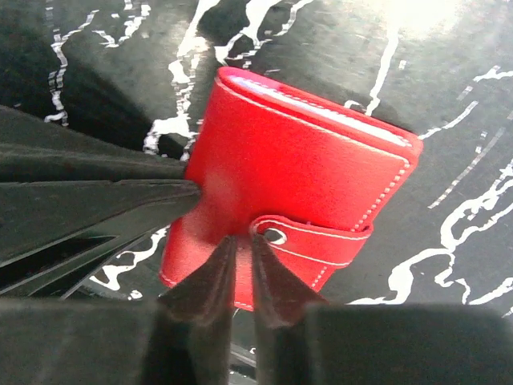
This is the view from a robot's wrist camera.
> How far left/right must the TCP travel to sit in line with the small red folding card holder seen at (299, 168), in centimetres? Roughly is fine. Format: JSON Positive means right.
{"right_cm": 2}
